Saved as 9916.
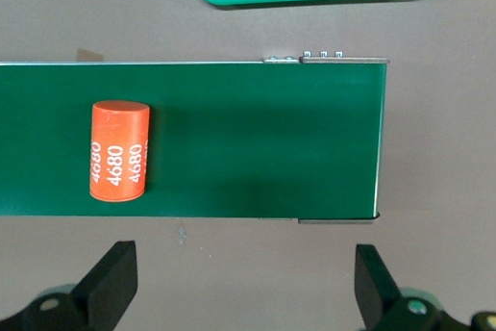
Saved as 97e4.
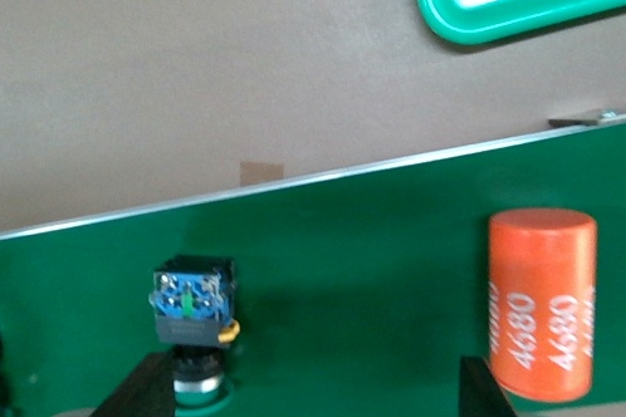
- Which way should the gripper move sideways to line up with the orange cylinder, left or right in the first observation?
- left
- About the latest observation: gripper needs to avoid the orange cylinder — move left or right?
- left
